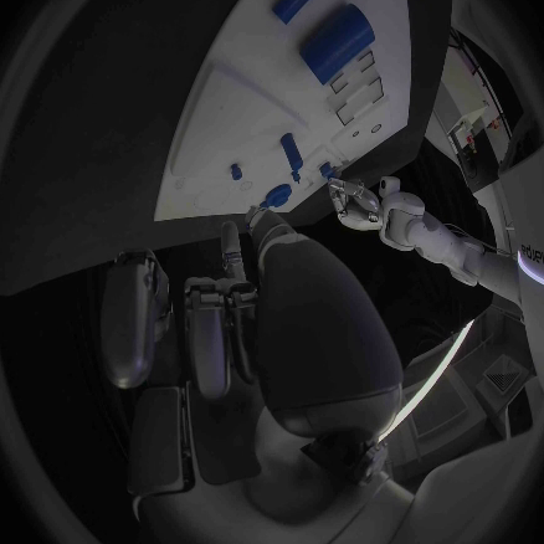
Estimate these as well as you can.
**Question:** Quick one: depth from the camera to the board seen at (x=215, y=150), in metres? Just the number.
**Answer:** 0.160

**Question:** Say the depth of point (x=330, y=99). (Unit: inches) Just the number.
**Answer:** 6.1

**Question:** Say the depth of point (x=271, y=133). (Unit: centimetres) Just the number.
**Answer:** 17.1

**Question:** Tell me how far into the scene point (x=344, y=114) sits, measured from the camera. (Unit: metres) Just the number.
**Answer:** 0.168

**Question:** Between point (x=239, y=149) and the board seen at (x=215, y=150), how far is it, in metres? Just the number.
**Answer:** 0.029

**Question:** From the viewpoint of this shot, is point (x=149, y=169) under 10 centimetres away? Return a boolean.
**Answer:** False

